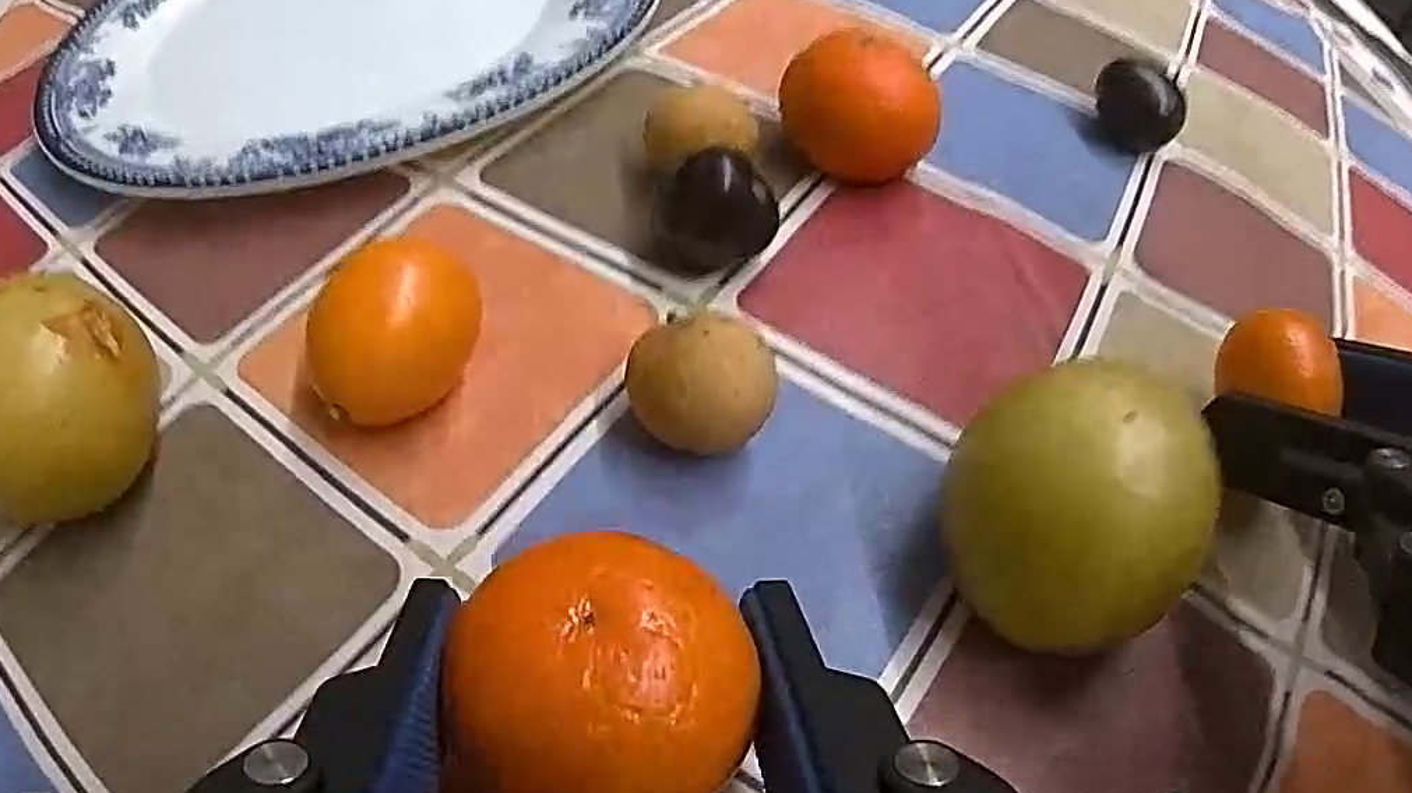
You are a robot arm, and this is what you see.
Prompt: In a nearest-first ordering of the small tan fruit @ (x=697, y=379) and the large orange @ (x=597, y=688) by distance from the camera, would placing the large orange @ (x=597, y=688) first be wrong or correct?
Response: correct

Prompt: Suppose the image is mirrored top-to-bottom; is the large orange @ (x=597, y=688) then positioned lower in it than the small tan fruit @ (x=697, y=379)?
Response: no

Prompt: In a vertically flipped version of this photo, is the blue-rimmed white plate @ (x=333, y=32) on the right or left?
Response: left

